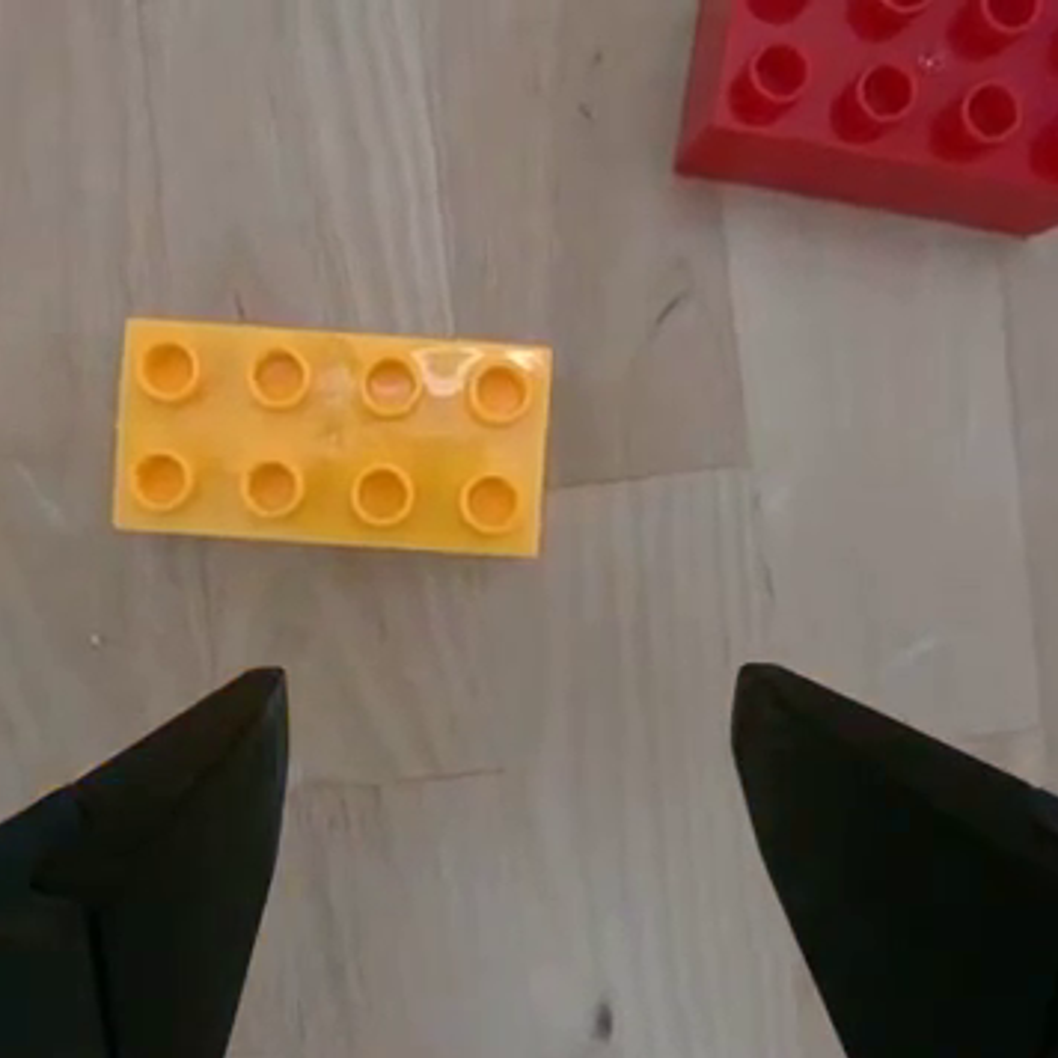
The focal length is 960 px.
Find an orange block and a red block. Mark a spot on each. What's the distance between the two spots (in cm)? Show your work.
Orange block: pixel (331, 441), depth ≈ 13.9 cm
Red block: pixel (919, 108), depth ≈ 14.3 cm
Difference across the image ≈ 10.2 cm
Depth difference = 14.3 - 13.9 = 0.4 cm
Straight-line distance = sqrt(difference across the image^2 + depth difference^2) = sqrt(10.2^2 + 0.4^2) = 10.2 cm
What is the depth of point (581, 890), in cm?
16.3
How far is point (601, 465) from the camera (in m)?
0.16
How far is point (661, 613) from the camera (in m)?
0.16
